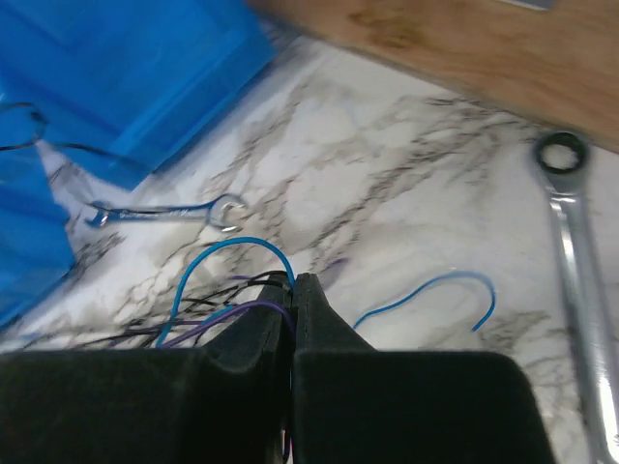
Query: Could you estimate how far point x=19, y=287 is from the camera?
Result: 27.6 centimetres
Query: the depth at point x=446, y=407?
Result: 3.0 centimetres
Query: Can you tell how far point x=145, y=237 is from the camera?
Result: 30.5 centimetres
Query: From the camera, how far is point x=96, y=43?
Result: 35.9 centimetres
